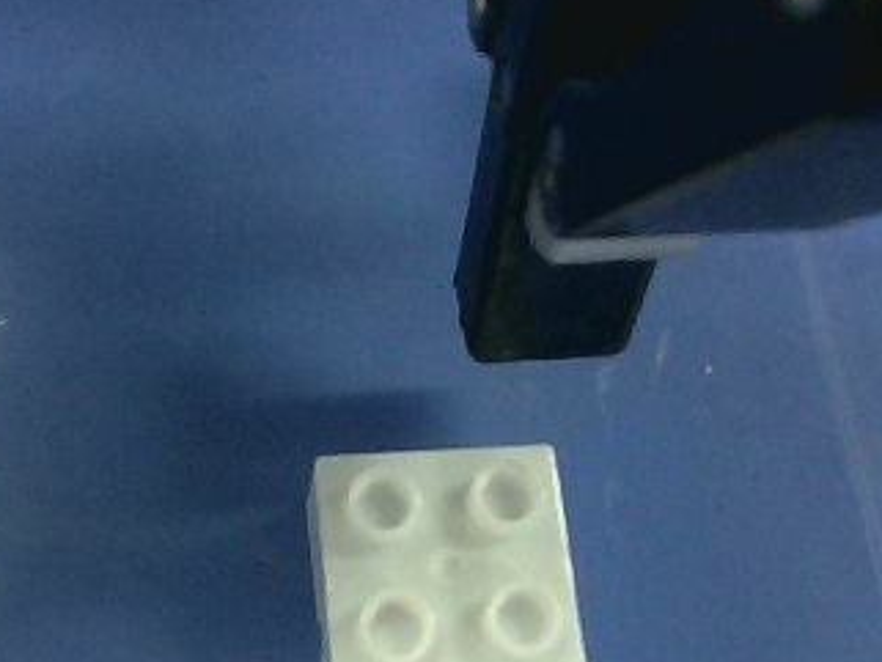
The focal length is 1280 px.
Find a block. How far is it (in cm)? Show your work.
Pixel: (441, 558)
Endpoints: (316, 587), (568, 573)
Size in pixels = √((568 - 316)² + (587 - 573)²) = 252 px
True size ≈ 3.2 cm
Distance = focal length × true size / size in pixels = 1280 × 3.2 / 252 = 16.3 cm
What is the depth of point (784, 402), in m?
0.195
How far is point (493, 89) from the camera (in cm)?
13.5
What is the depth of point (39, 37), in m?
0.208
